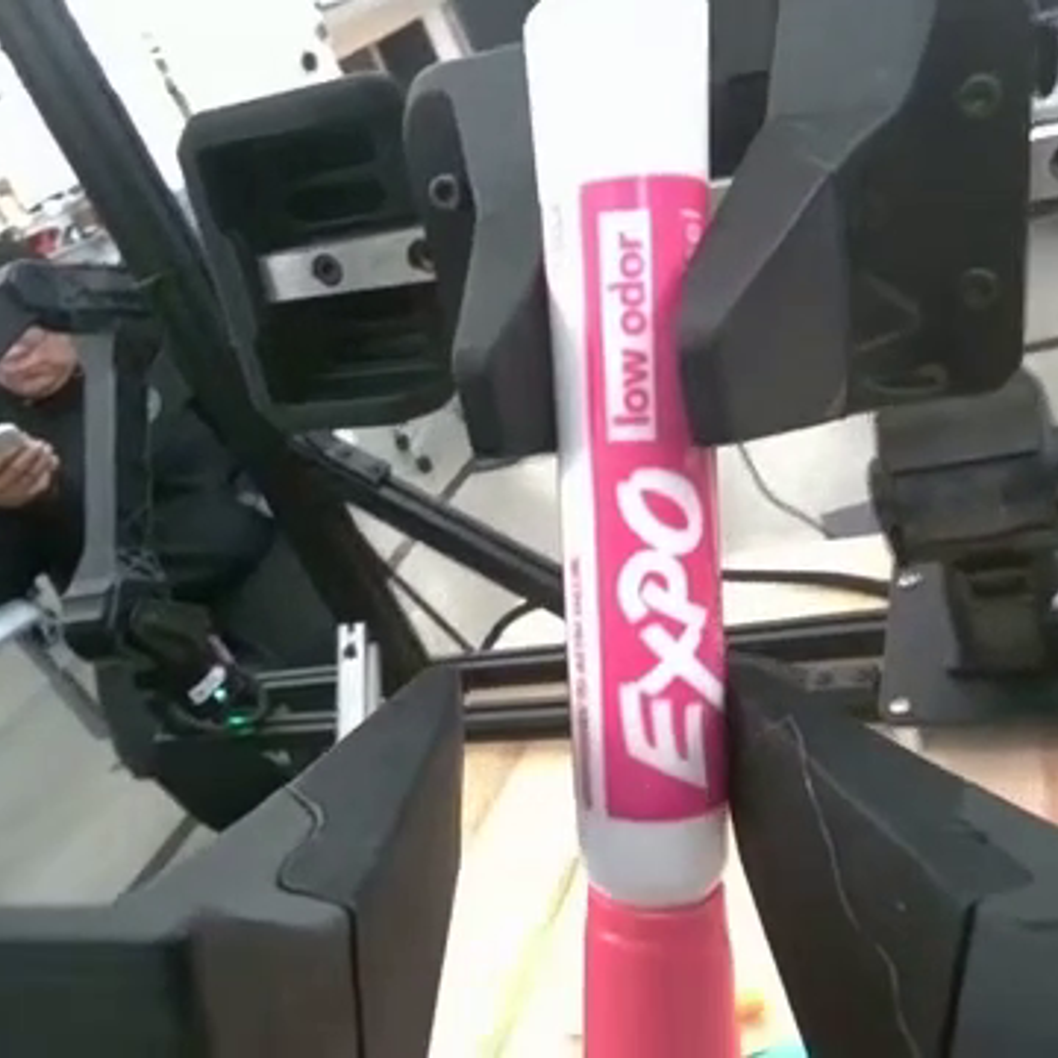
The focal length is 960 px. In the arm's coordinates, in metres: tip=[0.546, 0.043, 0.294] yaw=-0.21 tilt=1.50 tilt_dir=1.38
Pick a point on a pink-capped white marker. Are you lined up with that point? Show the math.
Pink-capped white marker: pixel (642, 592)
Where the gripper would land if lowered straight down: (589, 695)
Gap right in the picture ~ 0.009 m
Gap up in the picture ~ -0.008 m (measured in the arm's xy plane; from this camera angle, the point appears above the landing spot)
Picture right, in the arm's axes = (cos(yaw), sin(yaw)) = (cos(-0.21), sin(-0.21)) = (0.978, -0.208)
Picture up, in the arm's axes = (-sin(yaw), cos(yaw)) = (0.208, 0.978)
Move = gap right * picture right + gap up * picture up = 0.009 * (0.978, -0.208) + (-0.008) * (0.208, 0.978) = (0.007, -0.010) m
New position = tip + move = (0.546, 0.043) + (0.007, -0.010) = (0.553, 0.033) m
Distance to move = sqrt(0.007**2 + (-0.010)**2) = 0.012 m
Lined up (within 0.02 m)? 0.012 < 0.02, so yes
